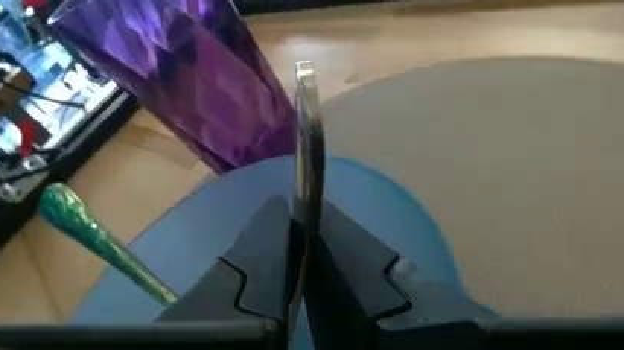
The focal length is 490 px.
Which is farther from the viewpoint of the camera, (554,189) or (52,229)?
(52,229)

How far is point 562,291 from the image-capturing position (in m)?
0.187

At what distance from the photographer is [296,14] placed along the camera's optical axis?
0.497m

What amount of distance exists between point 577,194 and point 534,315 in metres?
0.055

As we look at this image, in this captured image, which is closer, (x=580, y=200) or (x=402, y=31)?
(x=580, y=200)

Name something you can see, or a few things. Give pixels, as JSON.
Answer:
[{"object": "teal utensil handle", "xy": [99, 236]}]

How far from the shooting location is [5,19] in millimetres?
3331

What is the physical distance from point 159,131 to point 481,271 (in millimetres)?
357

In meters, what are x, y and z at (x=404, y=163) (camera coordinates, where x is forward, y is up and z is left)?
(0.270, 0.007, -0.048)

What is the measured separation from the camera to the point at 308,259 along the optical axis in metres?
0.093

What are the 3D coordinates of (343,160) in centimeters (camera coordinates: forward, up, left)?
(19.0, 0.6, -1.1)

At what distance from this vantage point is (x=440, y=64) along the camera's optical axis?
12.28 inches

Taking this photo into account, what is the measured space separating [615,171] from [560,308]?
0.063 m

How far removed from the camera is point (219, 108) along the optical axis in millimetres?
264

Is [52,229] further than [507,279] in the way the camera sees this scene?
Yes

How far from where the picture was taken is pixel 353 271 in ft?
0.239

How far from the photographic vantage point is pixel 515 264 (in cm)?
20.3

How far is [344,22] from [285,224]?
366mm
